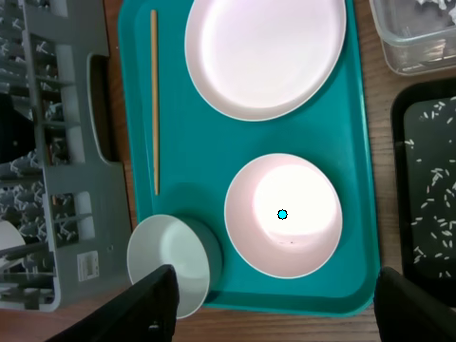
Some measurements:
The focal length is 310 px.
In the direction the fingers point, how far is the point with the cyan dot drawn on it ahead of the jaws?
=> The approach-axis offset between the TCP and the point with the cyan dot drawn on it is 214 mm.
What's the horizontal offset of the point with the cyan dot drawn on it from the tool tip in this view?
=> The arm's lateral step to align the jaws with the point with the cyan dot drawn on it is 7 mm to the right.
